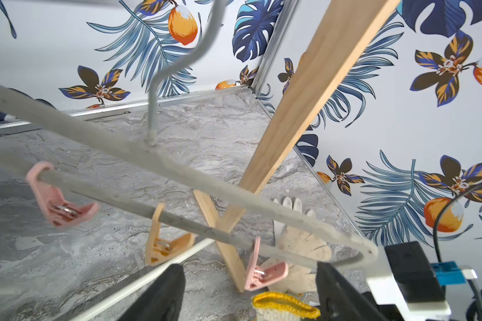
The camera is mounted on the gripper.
**What distance along the pointing axis separates the jaws from the blue clip, in centimetres?**
4.8

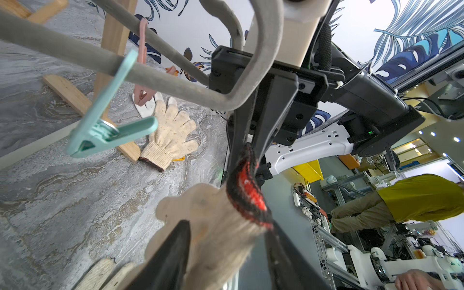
**What distance along the pointing axis separates the jaws from the clipped glove located at (168, 147), in centimetres?**
29.3

